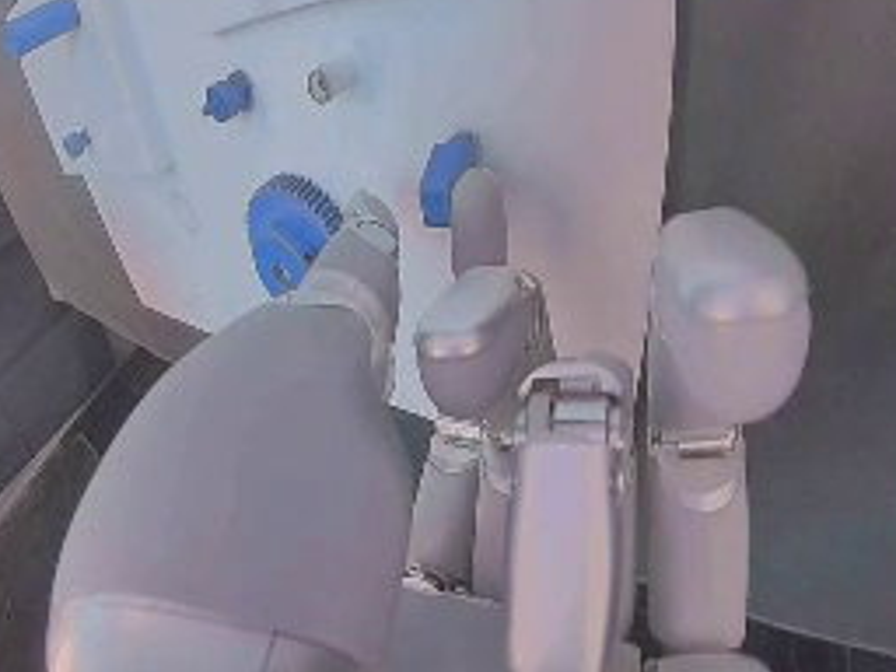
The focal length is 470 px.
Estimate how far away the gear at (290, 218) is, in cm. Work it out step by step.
Real size ≈ 4.7 cm
Edge pixels: (256, 268), (314, 185)
Apparent size = √((314 − 256)² + (268 − 185)²) = 101 px
Depth = focal length × real size ÷ apparent size = 470 × 4.7 ÷ 101 = 21.9 cm
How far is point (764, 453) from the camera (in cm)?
14.5
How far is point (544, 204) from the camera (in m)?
0.14
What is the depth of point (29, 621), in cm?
68.2
